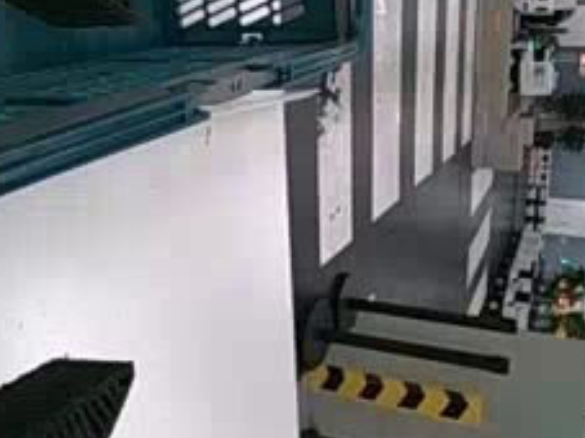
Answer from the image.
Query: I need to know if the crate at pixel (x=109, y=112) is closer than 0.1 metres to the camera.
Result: No.
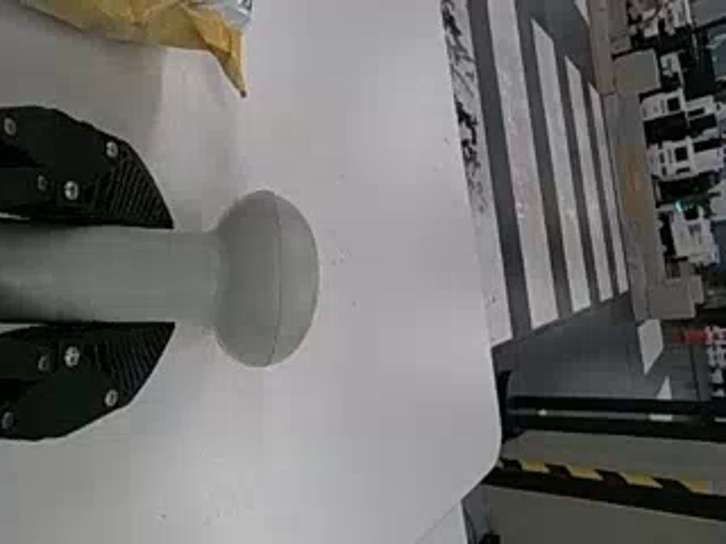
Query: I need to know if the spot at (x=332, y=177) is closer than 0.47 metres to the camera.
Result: Yes.
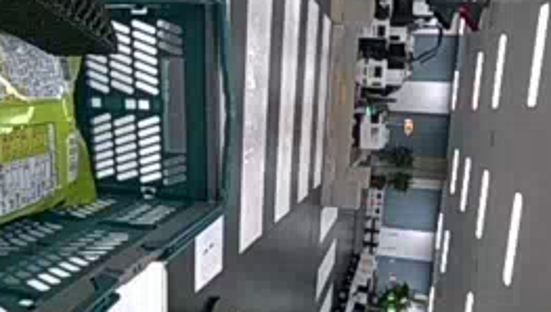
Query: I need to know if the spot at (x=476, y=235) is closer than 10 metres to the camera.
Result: Yes.
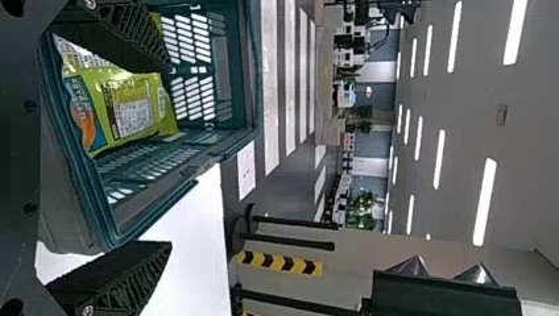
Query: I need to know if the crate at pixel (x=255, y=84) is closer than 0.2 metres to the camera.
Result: No.
